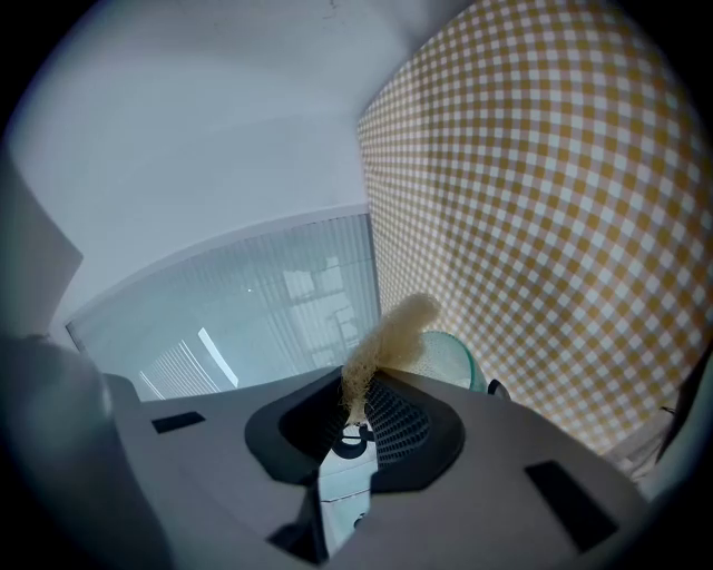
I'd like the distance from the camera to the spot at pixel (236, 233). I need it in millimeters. 366 mm
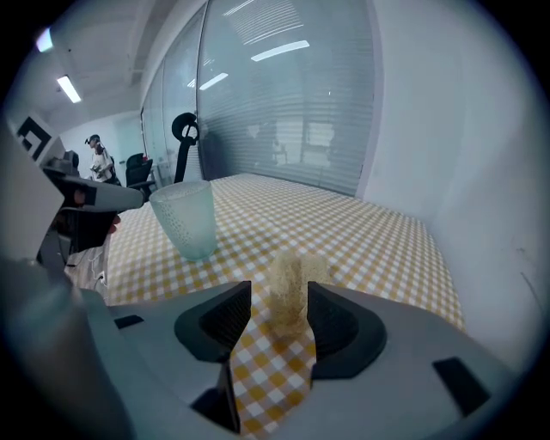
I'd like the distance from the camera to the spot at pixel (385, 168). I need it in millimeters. 311 mm
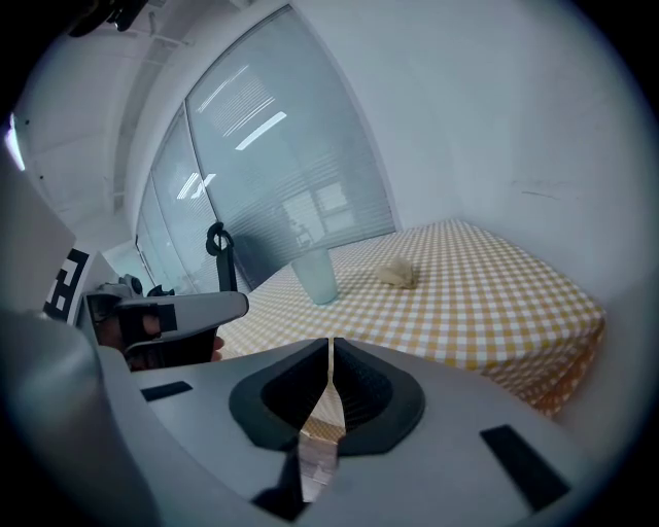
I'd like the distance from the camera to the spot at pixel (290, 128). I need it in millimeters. 591 mm
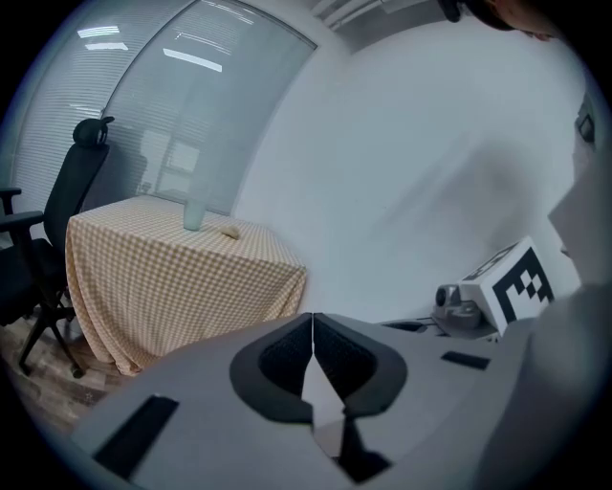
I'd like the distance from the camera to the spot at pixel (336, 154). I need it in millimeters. 541 mm
